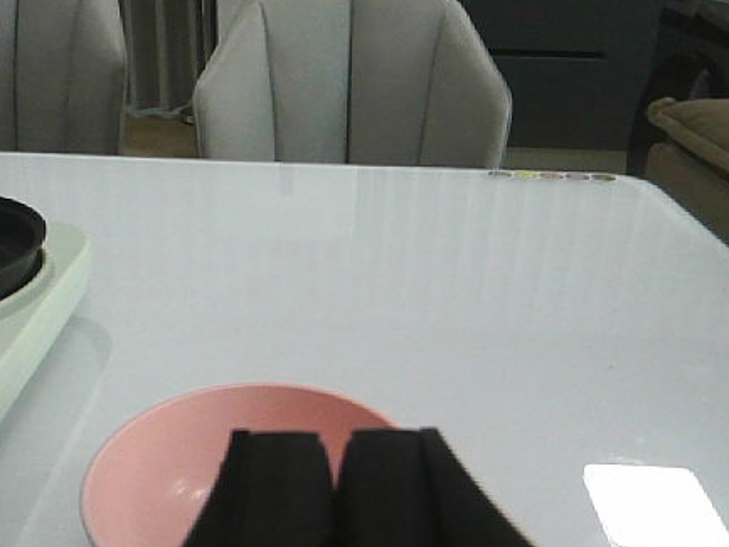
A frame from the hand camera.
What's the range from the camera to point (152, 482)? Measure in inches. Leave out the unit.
13.8
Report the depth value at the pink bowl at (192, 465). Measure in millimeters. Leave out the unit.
361
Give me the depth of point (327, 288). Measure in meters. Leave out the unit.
0.631
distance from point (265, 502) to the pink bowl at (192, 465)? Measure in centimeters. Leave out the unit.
28.0
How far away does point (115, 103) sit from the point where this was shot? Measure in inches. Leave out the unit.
57.7
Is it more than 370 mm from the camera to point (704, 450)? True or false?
true
